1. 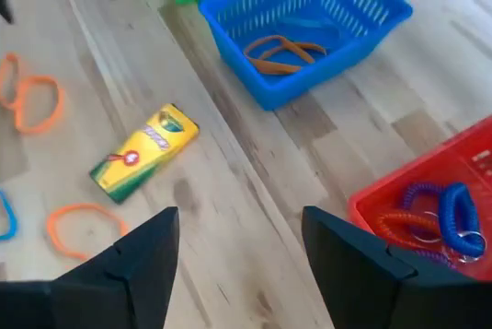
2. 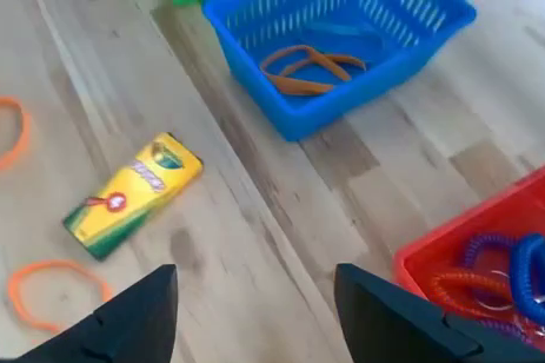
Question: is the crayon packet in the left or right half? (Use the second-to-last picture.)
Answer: left

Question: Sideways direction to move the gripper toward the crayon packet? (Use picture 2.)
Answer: left

